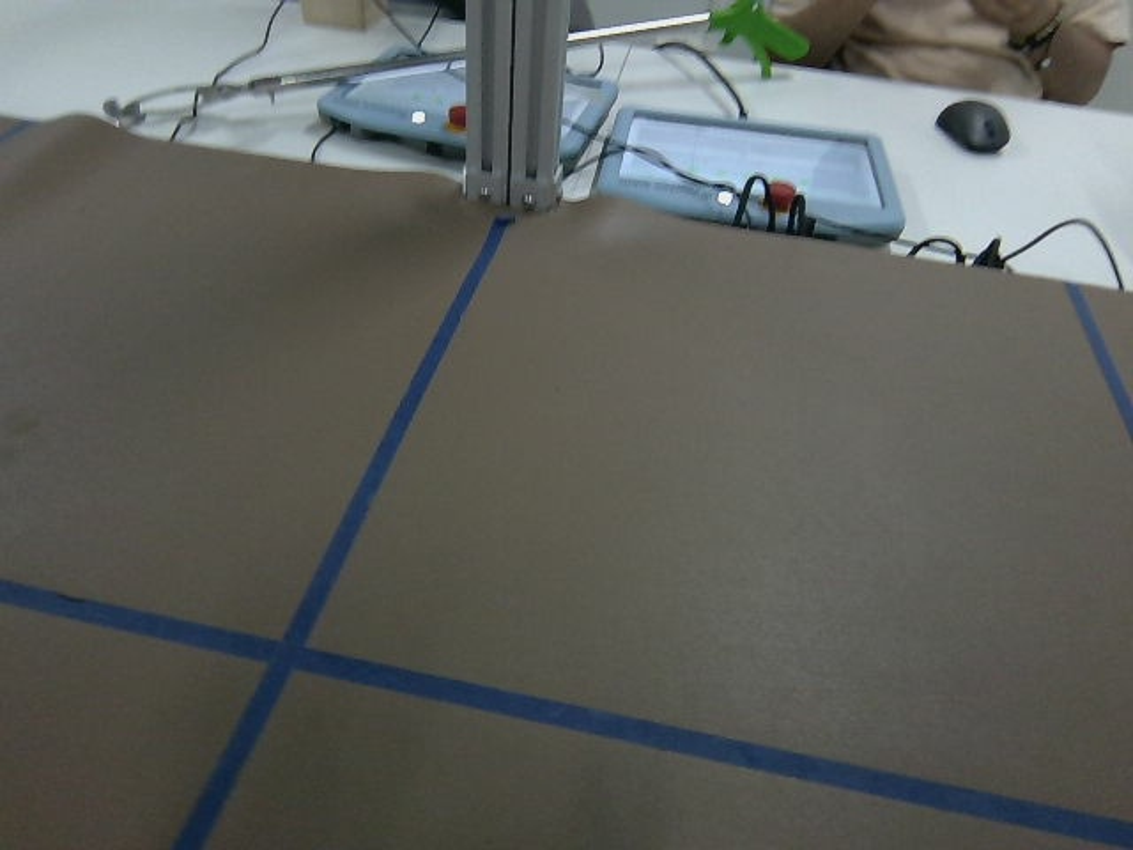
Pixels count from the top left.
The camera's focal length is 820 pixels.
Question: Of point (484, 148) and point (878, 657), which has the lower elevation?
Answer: point (878, 657)

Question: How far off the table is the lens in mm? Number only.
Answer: 293

